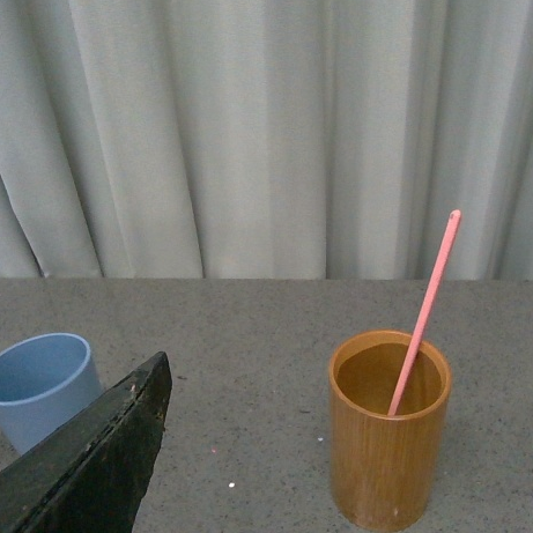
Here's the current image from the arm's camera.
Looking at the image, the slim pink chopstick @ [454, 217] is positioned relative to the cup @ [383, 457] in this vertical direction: up.
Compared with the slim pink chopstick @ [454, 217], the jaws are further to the left in the image.
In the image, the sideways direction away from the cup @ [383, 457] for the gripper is left.
